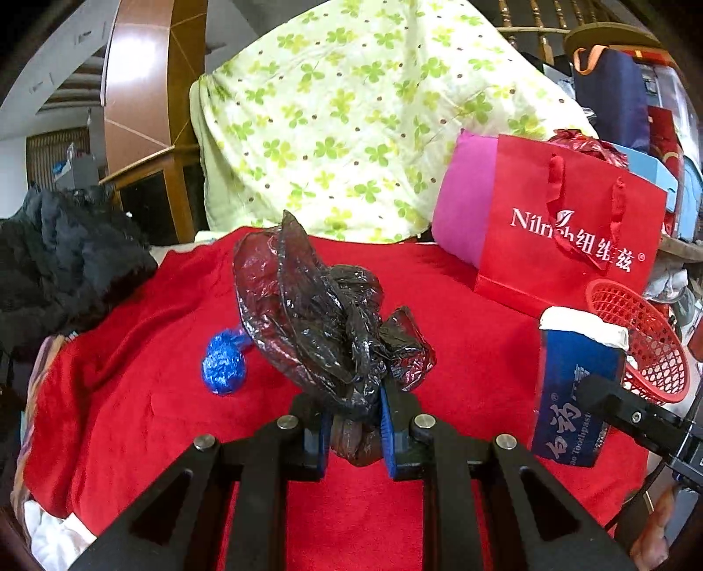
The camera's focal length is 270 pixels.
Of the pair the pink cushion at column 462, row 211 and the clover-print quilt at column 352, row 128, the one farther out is the clover-print quilt.
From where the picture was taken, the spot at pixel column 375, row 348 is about 105 millimetres away.
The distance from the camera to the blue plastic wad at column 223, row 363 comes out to 335 millimetres.
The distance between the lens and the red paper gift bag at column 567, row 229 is 345 millimetres.
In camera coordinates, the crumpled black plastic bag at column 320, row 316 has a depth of 97 millimetres.
